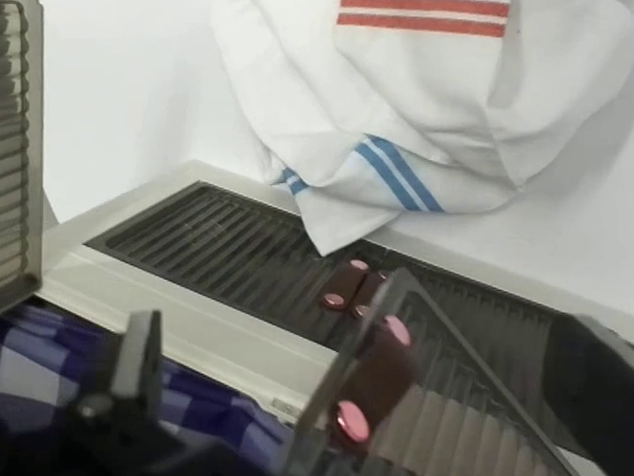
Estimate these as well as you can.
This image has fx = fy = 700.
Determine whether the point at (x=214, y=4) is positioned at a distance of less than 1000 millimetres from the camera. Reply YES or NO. YES
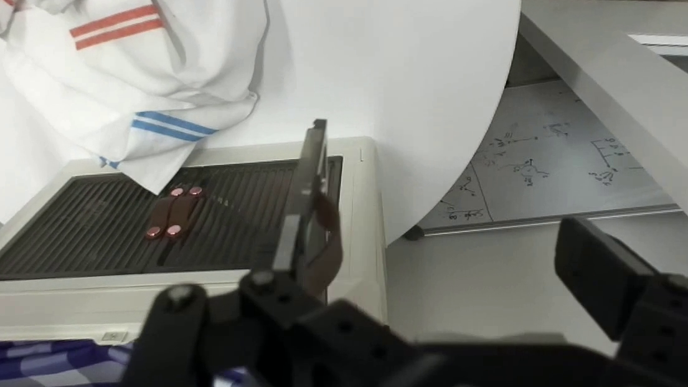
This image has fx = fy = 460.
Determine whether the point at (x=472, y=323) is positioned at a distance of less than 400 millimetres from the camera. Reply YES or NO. NO
